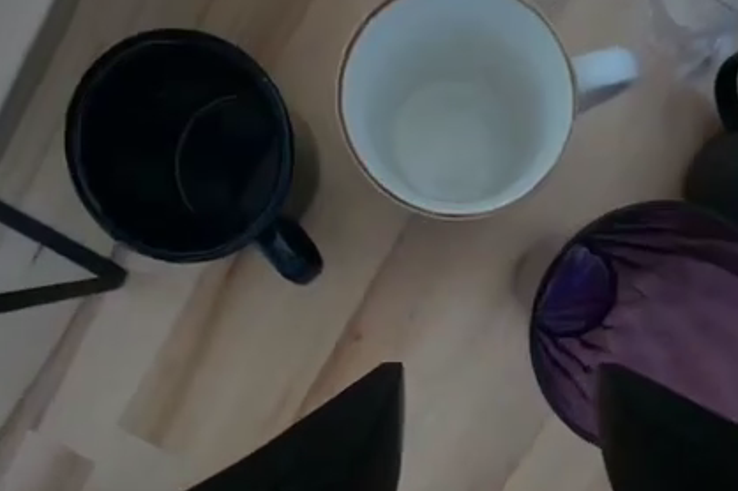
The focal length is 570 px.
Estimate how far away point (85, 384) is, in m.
0.348
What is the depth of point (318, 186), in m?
0.337
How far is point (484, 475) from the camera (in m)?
0.363
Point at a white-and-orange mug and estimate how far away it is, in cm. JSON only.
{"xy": [458, 96], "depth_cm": 32.9}
